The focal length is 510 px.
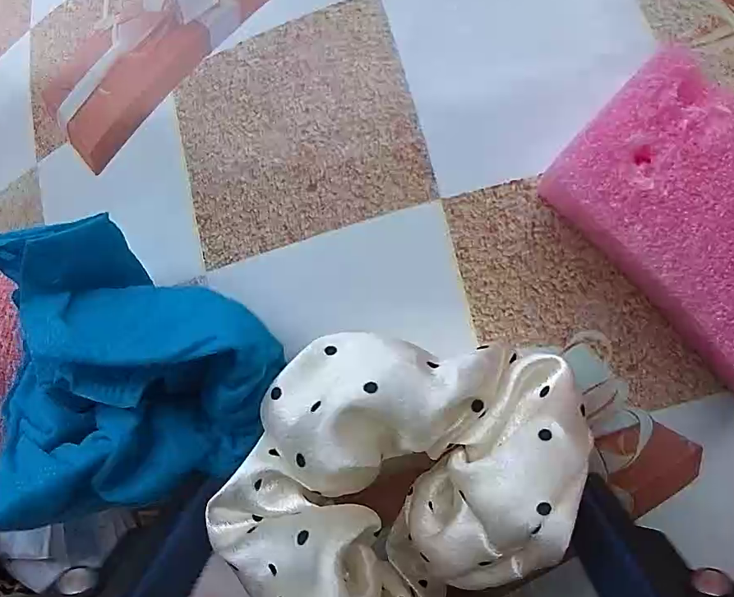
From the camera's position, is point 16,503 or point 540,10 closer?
point 16,503

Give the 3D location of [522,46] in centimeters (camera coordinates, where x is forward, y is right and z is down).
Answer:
(11.2, 3.8, -6.4)

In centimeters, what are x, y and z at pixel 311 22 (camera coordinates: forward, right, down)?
(12.5, -1.6, -7.6)

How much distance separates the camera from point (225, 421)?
0.346ft

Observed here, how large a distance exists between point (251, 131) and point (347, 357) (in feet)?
0.238

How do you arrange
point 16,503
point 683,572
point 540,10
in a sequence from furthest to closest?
point 540,10 → point 16,503 → point 683,572

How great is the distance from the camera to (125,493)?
0.318 ft

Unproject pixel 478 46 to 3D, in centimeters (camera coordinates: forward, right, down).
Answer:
(11.5, 2.7, -6.4)

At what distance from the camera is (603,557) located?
8.0 cm

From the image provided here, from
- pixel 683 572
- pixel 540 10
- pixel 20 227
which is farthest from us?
pixel 20 227

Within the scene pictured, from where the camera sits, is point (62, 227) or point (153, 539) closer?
point (153, 539)

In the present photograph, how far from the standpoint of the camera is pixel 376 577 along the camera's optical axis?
79mm

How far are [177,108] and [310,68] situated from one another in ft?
0.141

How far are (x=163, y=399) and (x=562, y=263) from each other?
0.096 m

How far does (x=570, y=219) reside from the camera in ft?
0.347

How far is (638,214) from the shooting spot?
0.086m

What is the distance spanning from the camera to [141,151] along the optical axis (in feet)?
0.463

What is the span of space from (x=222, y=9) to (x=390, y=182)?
78 mm

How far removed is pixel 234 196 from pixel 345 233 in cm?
3.4

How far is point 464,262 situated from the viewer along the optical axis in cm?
11.9

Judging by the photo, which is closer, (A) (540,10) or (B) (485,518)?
(B) (485,518)

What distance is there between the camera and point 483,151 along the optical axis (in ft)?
0.381

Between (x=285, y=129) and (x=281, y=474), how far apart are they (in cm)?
8.7
